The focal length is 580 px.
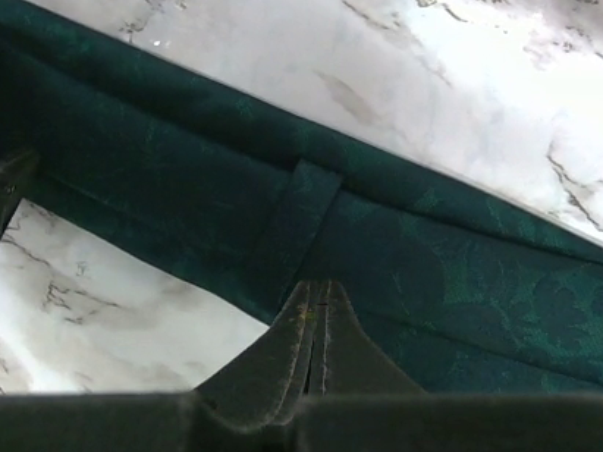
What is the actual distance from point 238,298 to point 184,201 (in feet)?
0.112

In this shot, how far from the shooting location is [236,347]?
195 mm

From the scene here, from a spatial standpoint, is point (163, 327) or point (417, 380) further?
point (163, 327)

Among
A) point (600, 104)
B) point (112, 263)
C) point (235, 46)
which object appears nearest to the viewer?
point (600, 104)

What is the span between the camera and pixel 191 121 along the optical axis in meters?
0.164

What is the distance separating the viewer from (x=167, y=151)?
165 mm

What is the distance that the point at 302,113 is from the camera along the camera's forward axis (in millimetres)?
159

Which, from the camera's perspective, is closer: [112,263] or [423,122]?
[423,122]

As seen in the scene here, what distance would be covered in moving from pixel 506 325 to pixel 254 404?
4.01 inches

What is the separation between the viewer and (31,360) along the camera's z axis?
0.733 feet

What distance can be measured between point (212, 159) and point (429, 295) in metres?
0.071

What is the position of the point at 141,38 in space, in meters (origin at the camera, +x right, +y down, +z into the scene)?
(-0.045, -0.052, 0.164)

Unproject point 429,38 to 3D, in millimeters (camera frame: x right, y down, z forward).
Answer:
(32, -47, 142)

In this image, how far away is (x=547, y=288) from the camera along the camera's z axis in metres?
0.150

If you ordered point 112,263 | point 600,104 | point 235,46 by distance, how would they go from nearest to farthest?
point 600,104 → point 235,46 → point 112,263

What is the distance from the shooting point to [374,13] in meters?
0.144

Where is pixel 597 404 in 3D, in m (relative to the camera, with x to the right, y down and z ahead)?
(0.018, 0.011, 0.033)

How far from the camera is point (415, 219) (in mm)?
154

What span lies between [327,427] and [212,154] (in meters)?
0.136

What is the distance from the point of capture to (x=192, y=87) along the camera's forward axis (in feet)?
0.529

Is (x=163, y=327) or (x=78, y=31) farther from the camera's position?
(x=163, y=327)

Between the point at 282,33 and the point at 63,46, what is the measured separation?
63mm

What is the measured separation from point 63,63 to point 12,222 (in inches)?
2.49
